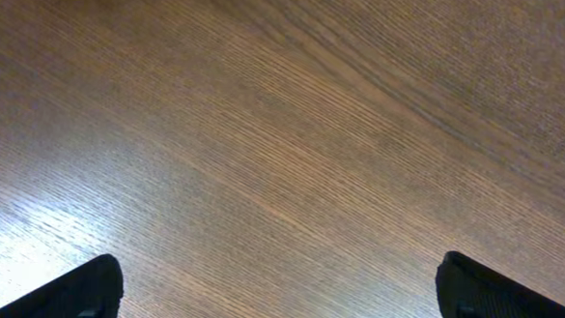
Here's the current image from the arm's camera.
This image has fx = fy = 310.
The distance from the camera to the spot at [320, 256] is twenty-two centimetres.
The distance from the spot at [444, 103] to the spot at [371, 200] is eight centimetres.
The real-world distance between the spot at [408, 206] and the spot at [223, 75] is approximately fifteen centimetres.
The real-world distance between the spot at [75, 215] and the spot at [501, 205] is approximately thirty centimetres.
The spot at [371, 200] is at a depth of twenty-one centimetres.
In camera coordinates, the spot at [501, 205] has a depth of twenty-one centimetres.
